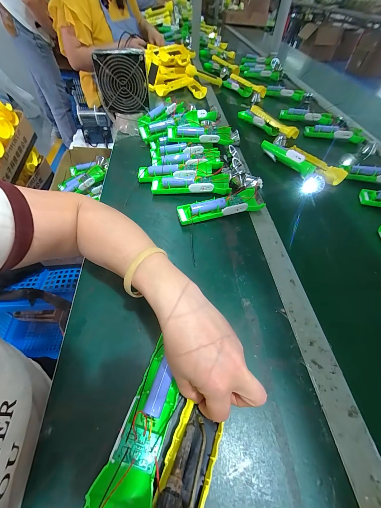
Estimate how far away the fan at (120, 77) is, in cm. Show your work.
Edges: (120, 49), (120, 114)
Actual span ≈ 16.5 cm
Span in the image = 114 - 49 = 65 px
Focal length ≈ 220 px
Distance from the camera = focal length × actual span / span in the image = 220 × 16.5 / 65 = 55.8 cm
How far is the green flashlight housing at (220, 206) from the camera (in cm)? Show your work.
Edges: (178, 218), (260, 197)
Actual span ≈ 16.2 cm
Span in the image = √((260 - 178)² + (218 - 197)²) = 85 px
Distance from the camera = focal length × actual span / span in the image = 220 × 16.2 / 85 = 41.9 cm
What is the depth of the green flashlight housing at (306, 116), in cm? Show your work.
Edges: (279, 113), (332, 121)
Actual span ≈ 17.7 cm
Span in the image = √((332 - 279)² + (121 - 113)²) = 54 px
Distance from the camera = focal length × actual span / span in the image = 220 × 17.7 / 54 = 72.1 cm
